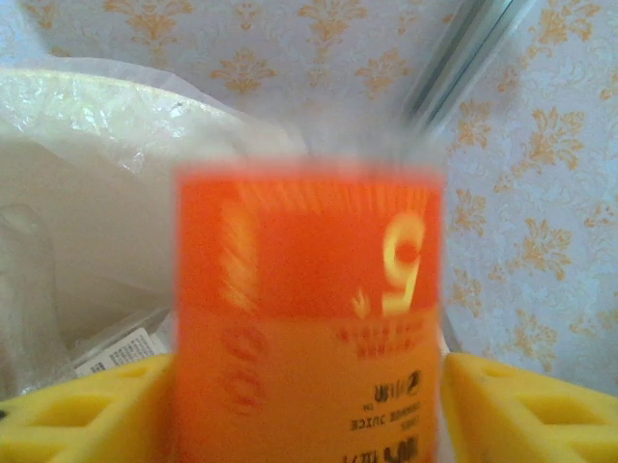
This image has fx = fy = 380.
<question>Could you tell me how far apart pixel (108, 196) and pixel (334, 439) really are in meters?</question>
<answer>Around 0.155 m.</answer>
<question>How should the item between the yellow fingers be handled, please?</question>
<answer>Grip gently and keep it upright</answer>
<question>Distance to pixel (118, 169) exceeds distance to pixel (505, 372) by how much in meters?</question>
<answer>Around 0.082 m.</answer>
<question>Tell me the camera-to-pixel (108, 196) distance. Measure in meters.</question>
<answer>Around 0.172 m.</answer>
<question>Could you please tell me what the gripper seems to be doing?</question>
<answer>Grasping a juice container</answer>
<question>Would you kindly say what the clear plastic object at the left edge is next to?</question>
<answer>A white label with printed text</answer>
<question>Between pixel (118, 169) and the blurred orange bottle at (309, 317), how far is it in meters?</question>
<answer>Around 0.135 m.</answer>
